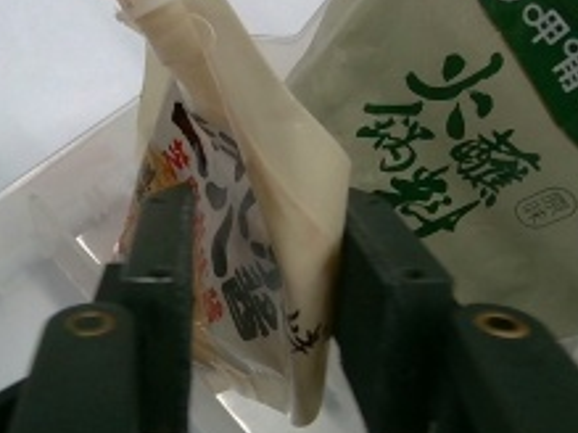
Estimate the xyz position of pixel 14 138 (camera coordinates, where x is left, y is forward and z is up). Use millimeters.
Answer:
(112, 221, 32)

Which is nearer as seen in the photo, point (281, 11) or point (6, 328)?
point (6, 328)

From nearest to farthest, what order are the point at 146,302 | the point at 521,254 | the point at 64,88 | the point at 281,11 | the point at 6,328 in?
1. the point at 146,302
2. the point at 521,254
3. the point at 6,328
4. the point at 64,88
5. the point at 281,11

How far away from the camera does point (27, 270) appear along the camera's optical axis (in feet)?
0.683

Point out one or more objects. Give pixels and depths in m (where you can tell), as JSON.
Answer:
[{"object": "green-labelled bag", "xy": [508, 128], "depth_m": 0.159}, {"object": "spouted pouch", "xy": [241, 207]}]

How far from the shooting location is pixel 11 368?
19.7 centimetres

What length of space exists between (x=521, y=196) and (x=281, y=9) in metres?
0.167

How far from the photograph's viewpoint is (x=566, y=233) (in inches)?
6.32

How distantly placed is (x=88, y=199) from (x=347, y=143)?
0.103 metres

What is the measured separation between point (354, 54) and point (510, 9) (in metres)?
0.047

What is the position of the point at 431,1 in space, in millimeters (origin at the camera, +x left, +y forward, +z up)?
(-38, 160, 59)

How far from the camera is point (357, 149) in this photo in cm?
18.7

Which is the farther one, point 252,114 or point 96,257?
point 96,257

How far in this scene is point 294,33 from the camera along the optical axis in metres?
0.279

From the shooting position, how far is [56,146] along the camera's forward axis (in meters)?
0.227

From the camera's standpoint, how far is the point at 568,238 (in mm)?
161

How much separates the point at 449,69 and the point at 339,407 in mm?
133

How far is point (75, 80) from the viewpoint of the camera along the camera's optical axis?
0.778 feet
